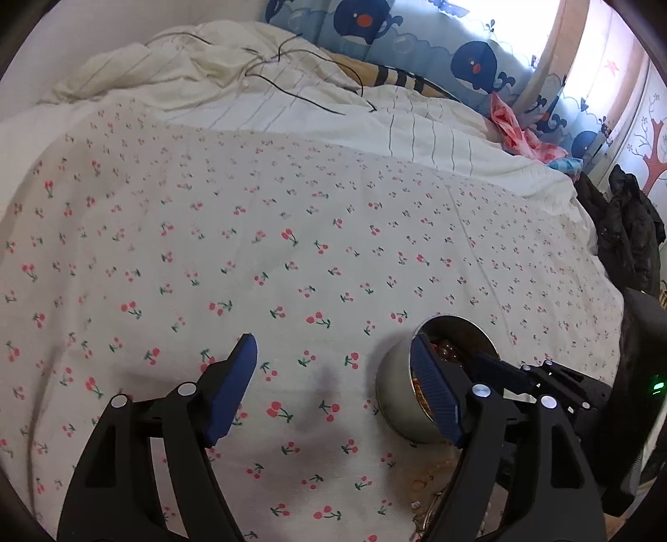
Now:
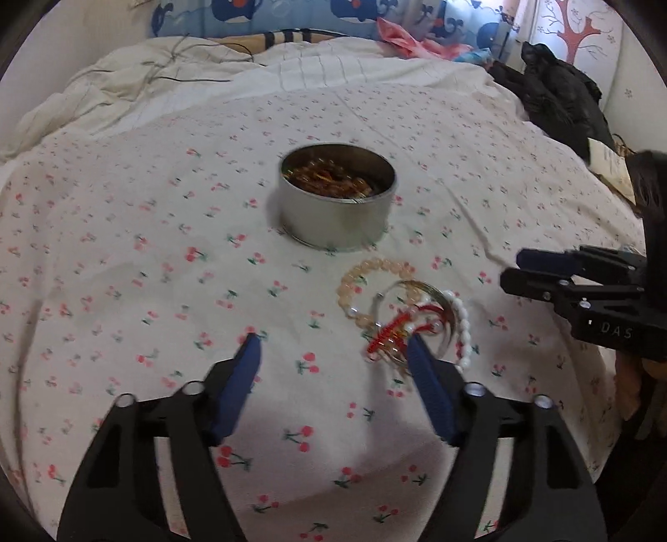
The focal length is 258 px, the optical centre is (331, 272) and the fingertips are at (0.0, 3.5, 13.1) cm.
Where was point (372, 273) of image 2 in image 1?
[439, 475]
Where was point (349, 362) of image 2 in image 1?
out of view
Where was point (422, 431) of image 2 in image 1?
out of view
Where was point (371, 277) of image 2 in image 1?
[437, 477]
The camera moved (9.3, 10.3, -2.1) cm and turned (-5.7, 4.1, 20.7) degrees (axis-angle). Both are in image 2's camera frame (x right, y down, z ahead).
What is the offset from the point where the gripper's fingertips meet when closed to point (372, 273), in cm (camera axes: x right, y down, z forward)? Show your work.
In image 1: (439, 475)
Lens distortion: too large to triangulate
Depth: about 18.9 cm
Right of the camera = (x - centre x) * depth / focal length = (372 - 331) * 18.9 / 258 = 3.0 cm
Down from the camera = (y - centre y) * depth / focal length = (273 - 272) * 18.9 / 258 = 0.1 cm
From the fingertips = (right, down, depth) - fingertips = (3.0, 0.1, 18.9) - (0.0, 3.5, 13.1) = (3.0, -3.4, 5.8) cm
Would closing now pinch that exact spot? no
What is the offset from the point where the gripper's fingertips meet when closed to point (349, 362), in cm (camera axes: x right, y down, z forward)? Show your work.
In image 1: out of view, so can't triangulate
Depth: about 14.4 cm
Right of the camera: about 1.0 cm
Down from the camera: about 5.3 cm
From the fingertips = (right, down, depth) - fingertips = (1.0, 5.3, 14.4) - (0.0, 3.5, 13.1) = (1.0, 1.8, 1.3) cm
Would closing now pinch that exact spot? no
